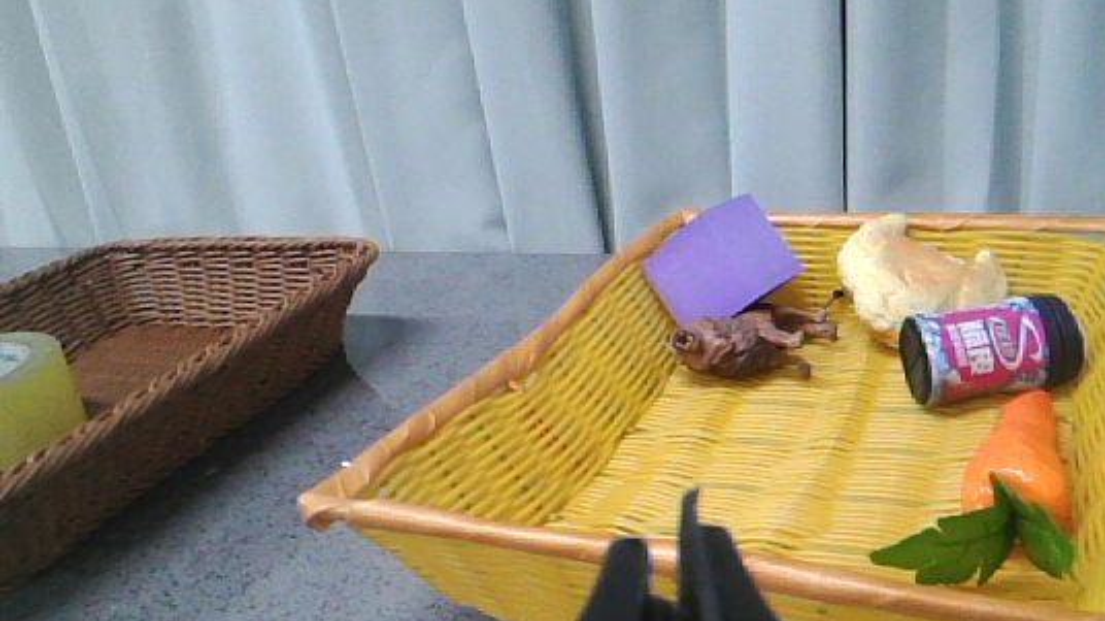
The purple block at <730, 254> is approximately 7.9 cm in width.
